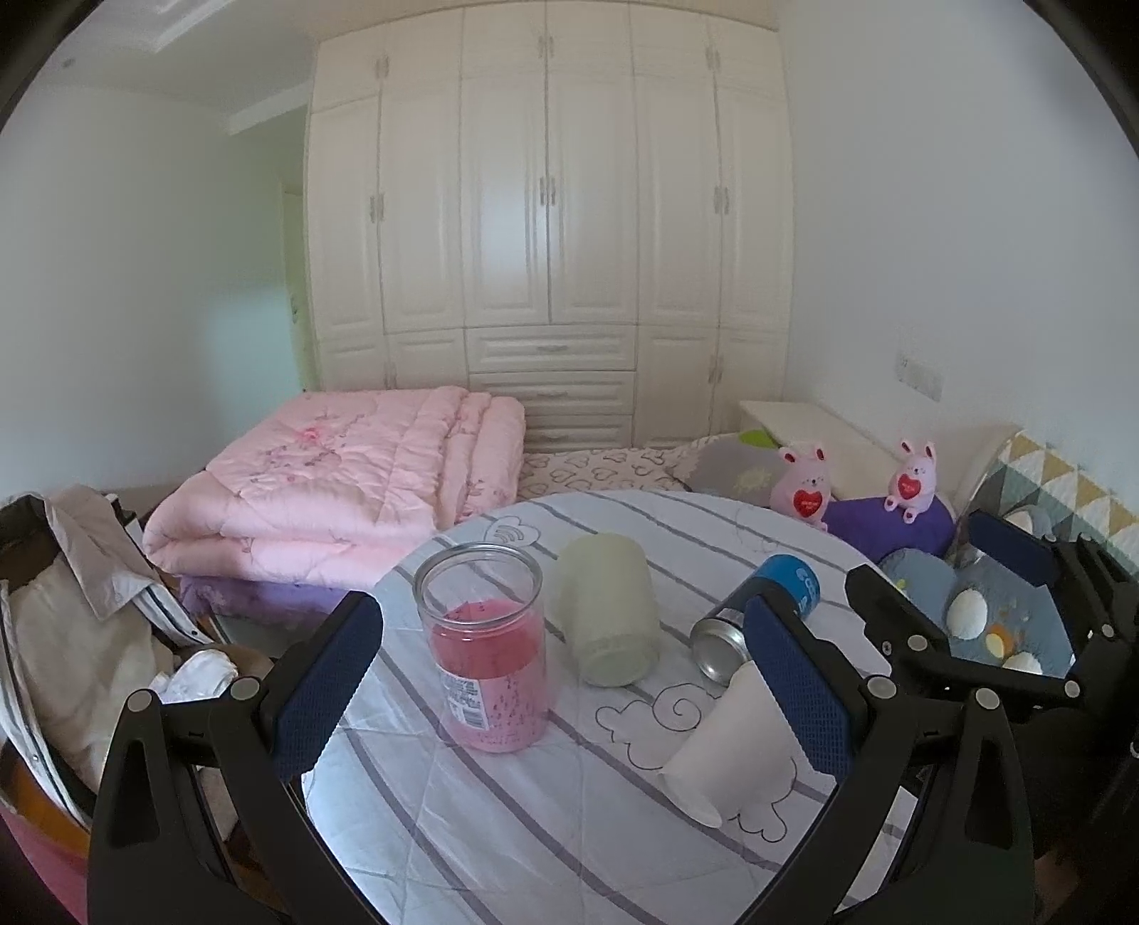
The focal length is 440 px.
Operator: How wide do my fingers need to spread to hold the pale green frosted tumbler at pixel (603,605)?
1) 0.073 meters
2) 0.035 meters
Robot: 1
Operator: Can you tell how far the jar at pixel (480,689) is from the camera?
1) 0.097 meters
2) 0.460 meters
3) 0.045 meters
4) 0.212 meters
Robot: 4
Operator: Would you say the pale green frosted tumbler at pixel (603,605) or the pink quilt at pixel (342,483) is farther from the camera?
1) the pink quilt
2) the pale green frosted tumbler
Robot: 1
